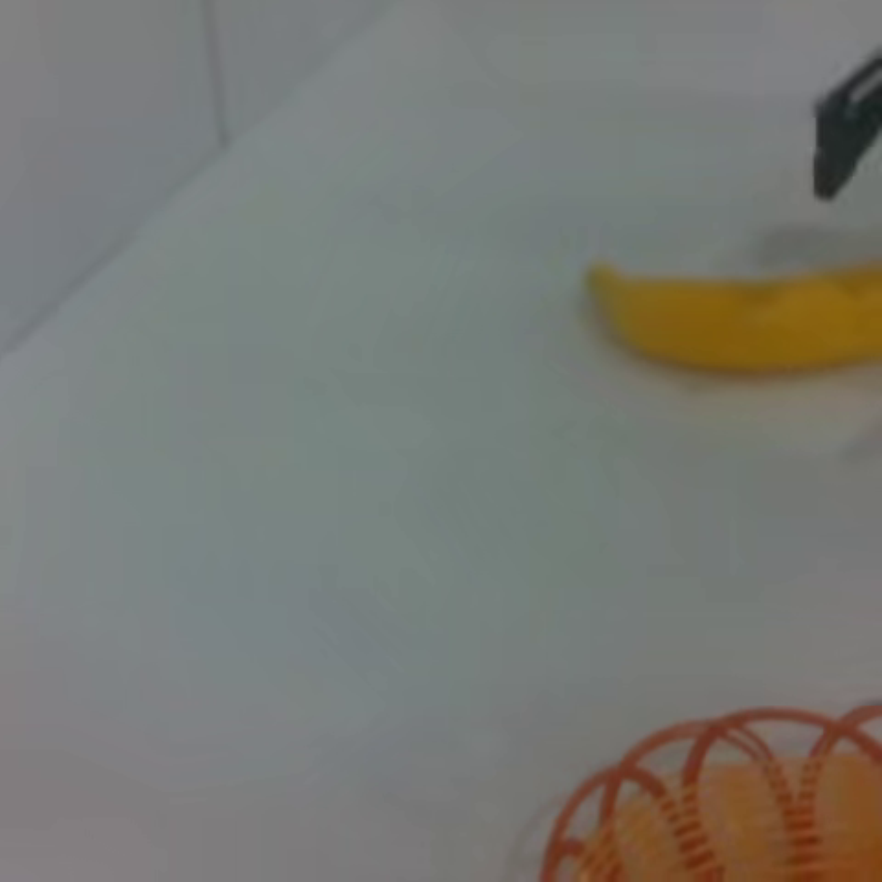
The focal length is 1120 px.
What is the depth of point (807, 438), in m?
0.42
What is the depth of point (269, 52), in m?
0.69
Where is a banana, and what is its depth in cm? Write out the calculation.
Location: (745, 318)
Endpoints: (733, 279), (733, 373)
Apparent size = 373 - 279 = 94 px
Actual size ≈ 3.8 cm
Distance from the camera = focal length × actual size / apparent size = 1120 × 3.8 / 94 = 45.3 cm
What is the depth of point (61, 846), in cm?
34.0
